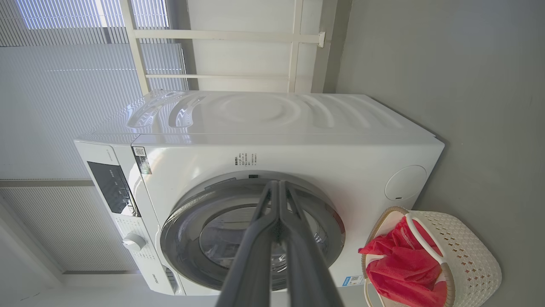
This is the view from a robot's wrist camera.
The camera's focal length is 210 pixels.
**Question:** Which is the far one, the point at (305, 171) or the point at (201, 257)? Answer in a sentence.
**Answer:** Between the point at (305, 171) and the point at (201, 257), the greater distance from the camera belongs to the point at (201, 257).

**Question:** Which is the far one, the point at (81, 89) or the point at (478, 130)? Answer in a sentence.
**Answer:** Between the point at (81, 89) and the point at (478, 130), the greater distance from the camera belongs to the point at (81, 89).

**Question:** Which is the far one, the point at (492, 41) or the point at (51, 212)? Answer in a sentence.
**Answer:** Between the point at (492, 41) and the point at (51, 212), the greater distance from the camera belongs to the point at (51, 212).

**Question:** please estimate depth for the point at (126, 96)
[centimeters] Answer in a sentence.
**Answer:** The z-distance from the camera to the point at (126, 96) is 111.3 cm.

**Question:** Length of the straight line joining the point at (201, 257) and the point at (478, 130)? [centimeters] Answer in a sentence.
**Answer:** The actual distance between the point at (201, 257) and the point at (478, 130) is close to 68.3 cm.

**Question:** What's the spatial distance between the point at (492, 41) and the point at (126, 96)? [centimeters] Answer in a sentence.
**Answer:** Between the point at (492, 41) and the point at (126, 96), the distance is 141.1 cm.

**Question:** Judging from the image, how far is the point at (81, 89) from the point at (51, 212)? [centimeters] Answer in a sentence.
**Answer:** The point at (51, 212) lies at a distance from the point at (81, 89) of about 103.6 cm.

